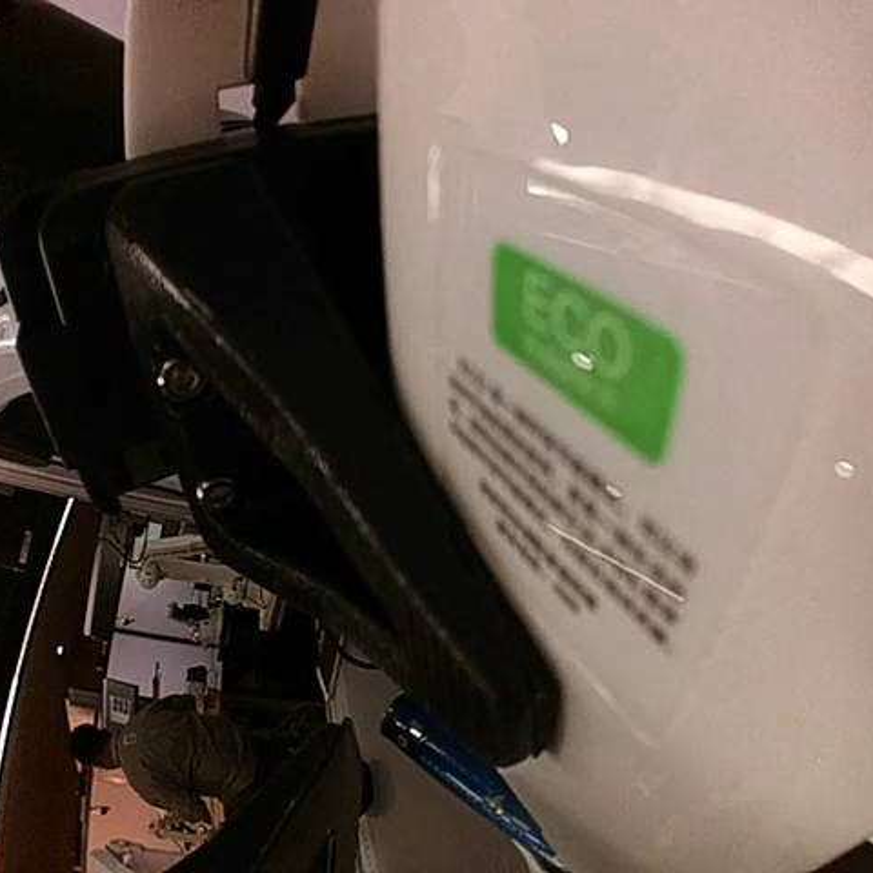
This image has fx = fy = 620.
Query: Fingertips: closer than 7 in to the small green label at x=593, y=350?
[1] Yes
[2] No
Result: 1
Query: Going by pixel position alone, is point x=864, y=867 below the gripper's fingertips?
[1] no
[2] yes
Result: 2
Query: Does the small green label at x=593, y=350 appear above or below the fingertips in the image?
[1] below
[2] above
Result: 2
